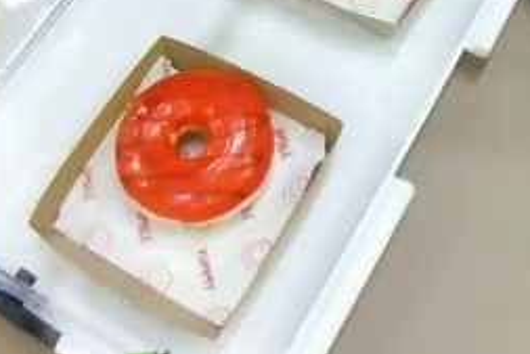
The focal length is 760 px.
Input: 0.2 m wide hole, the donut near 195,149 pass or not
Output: yes
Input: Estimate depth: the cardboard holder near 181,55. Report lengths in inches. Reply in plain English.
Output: The distance from the camera to the cardboard holder near 181,55 is 18 in.
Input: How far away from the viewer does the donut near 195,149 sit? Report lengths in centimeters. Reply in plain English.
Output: The range from the camera to the donut near 195,149 is 45 cm.
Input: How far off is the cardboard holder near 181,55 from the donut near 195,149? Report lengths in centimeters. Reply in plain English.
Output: Measured in 3D, the distance from the donut near 195,149 to the cardboard holder near 181,55 is 6 cm.
